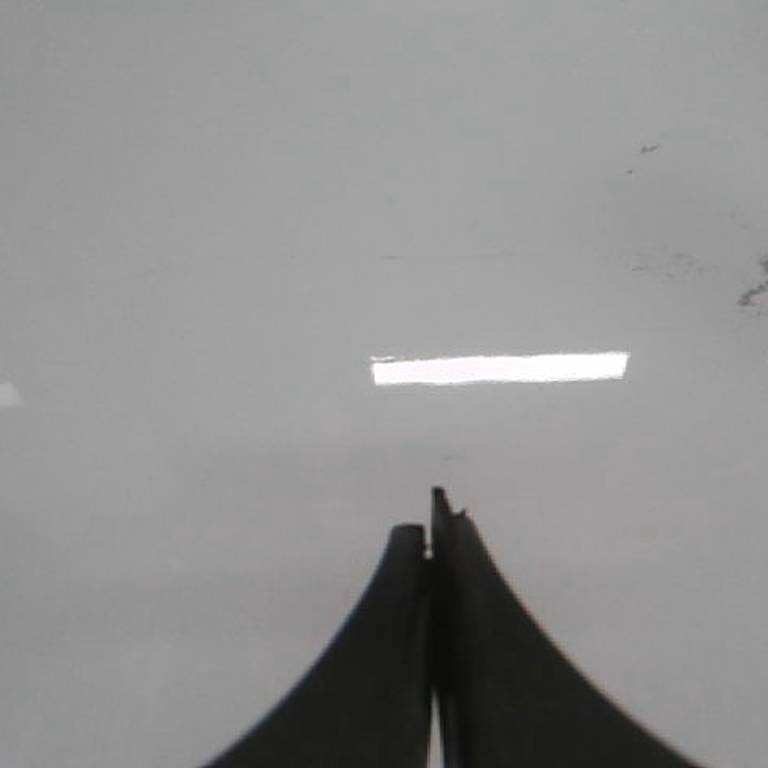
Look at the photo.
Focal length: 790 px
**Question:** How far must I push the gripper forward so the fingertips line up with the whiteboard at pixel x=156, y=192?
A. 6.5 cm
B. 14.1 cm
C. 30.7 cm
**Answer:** C

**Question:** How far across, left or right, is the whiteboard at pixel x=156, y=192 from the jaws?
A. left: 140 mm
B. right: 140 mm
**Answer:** A

